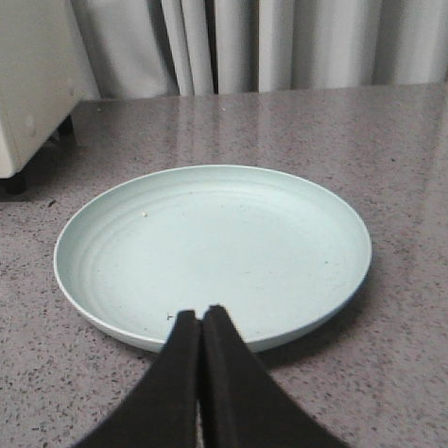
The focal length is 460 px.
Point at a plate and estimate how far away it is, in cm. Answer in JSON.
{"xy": [256, 241], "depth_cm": 32.9}
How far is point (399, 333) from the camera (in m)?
0.254
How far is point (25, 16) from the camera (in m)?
0.398
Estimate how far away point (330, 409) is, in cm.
21.6
